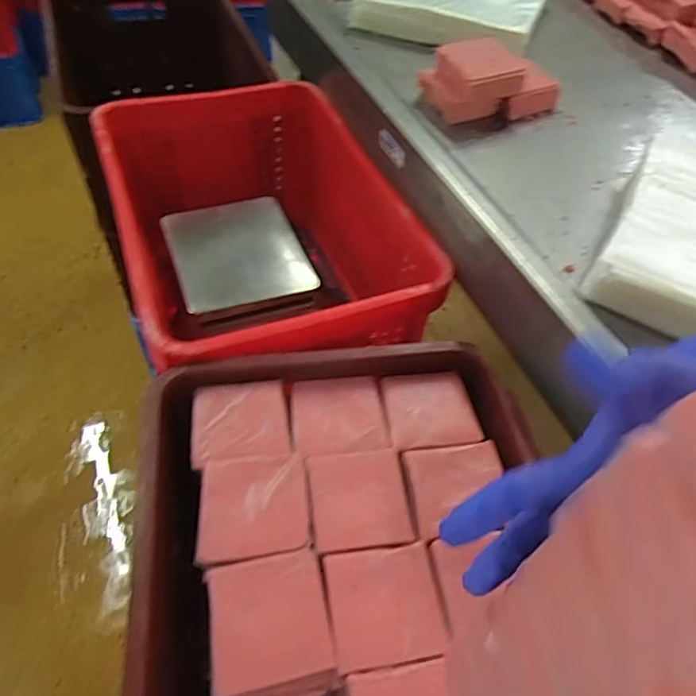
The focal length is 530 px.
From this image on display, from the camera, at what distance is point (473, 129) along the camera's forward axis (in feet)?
2.43

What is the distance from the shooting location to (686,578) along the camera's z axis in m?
0.16

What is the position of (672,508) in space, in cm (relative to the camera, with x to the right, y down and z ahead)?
(10.4, 5.1, 17.2)

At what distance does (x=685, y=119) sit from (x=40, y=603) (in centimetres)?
146.9

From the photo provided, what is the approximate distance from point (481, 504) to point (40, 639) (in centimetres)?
117.8

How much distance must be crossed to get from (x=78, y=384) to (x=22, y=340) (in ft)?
0.91

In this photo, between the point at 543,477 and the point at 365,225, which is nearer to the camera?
the point at 543,477

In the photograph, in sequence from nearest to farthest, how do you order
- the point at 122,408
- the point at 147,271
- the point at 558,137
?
1. the point at 147,271
2. the point at 558,137
3. the point at 122,408

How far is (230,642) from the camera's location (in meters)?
0.41

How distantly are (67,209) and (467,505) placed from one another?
6.500 ft

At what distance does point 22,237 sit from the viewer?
177.7 centimetres

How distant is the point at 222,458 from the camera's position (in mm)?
505

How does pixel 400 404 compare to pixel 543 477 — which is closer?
pixel 543 477

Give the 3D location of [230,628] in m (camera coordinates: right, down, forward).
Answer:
(-0.092, 0.219, 0.417)

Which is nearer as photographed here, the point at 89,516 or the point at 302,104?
the point at 302,104

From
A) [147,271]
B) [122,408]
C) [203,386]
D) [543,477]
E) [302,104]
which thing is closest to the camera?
[543,477]

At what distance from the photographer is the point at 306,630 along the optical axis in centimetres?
42.6

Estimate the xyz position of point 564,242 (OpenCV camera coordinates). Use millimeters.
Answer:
(240, -117, 592)

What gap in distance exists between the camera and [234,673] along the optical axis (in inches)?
15.75

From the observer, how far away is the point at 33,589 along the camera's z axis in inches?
44.40

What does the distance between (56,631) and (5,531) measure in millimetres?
265

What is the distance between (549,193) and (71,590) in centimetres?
119.0

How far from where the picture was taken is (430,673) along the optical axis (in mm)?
413
